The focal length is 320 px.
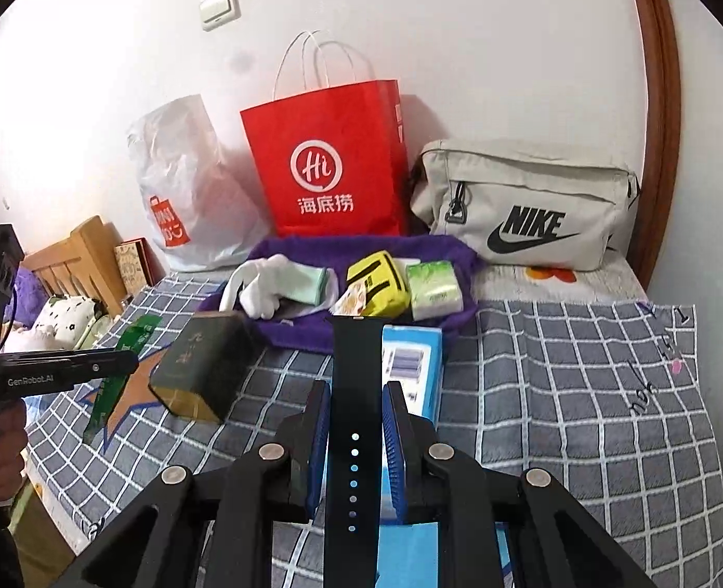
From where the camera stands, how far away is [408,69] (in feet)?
1.432

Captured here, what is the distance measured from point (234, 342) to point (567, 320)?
0.403 m

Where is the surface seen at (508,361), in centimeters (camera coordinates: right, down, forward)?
(15.0, 6.8, 29.8)

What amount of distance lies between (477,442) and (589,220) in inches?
13.75

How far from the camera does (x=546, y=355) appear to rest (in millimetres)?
309

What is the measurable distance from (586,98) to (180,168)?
0.693m

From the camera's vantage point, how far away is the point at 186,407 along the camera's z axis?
28.9 cm

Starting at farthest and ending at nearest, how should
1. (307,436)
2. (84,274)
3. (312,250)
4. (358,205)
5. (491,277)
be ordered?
1. (84,274)
2. (312,250)
3. (358,205)
4. (491,277)
5. (307,436)

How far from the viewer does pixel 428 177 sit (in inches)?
17.60

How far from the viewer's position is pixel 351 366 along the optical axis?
0.435ft

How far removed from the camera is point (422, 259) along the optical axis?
1.535ft

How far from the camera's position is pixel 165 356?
30.6 cm

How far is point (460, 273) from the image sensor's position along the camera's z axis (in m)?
0.394

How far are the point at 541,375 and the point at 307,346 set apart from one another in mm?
257

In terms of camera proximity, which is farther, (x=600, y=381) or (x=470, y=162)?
(x=470, y=162)

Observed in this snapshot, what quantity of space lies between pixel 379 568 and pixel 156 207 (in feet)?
1.970

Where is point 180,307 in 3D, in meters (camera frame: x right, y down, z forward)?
(-0.316, 0.020, 0.495)

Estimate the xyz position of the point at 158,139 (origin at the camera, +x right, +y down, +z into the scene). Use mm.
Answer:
(-323, -252, 395)

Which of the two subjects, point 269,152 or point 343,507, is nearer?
point 343,507

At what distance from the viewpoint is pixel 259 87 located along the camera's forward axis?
1.639 feet

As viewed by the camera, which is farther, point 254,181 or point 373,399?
point 254,181

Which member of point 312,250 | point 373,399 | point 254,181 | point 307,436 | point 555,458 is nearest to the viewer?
point 307,436

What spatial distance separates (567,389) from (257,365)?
34.8 centimetres
